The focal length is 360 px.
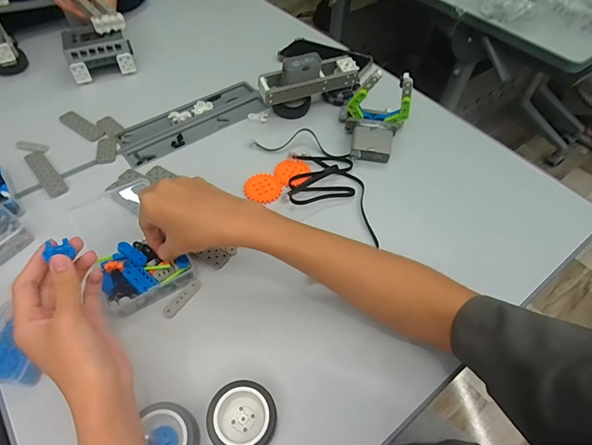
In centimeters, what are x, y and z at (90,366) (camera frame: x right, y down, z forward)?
(-15.1, 10.5, 25.4)

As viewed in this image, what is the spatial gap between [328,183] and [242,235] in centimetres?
20.7

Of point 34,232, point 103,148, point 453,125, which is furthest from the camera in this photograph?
point 453,125

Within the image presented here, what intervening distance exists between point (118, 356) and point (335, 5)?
4.081 ft

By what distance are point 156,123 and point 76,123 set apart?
0.12m

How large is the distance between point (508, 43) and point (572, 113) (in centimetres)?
87.1

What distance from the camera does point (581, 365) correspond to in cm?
23.9

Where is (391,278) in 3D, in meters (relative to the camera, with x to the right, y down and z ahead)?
(0.086, 0.051, 0.325)

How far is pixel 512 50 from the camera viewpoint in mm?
822

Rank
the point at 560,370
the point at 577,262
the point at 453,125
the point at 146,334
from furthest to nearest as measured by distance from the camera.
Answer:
1. the point at 577,262
2. the point at 453,125
3. the point at 146,334
4. the point at 560,370

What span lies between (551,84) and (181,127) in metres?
1.44

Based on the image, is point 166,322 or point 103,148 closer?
point 166,322

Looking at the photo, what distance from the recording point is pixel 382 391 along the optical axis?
0.34m

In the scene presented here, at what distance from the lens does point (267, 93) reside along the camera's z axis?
0.53 meters

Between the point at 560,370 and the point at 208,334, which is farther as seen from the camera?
the point at 208,334

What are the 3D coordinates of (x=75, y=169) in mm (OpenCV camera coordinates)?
(-306, -73, 490)

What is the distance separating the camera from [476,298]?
317 millimetres

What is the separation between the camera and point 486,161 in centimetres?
59.5

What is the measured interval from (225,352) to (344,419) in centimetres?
13.1

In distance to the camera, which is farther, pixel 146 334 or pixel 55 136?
pixel 55 136

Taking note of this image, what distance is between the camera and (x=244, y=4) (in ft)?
2.80

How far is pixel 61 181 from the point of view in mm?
473

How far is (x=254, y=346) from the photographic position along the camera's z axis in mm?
364
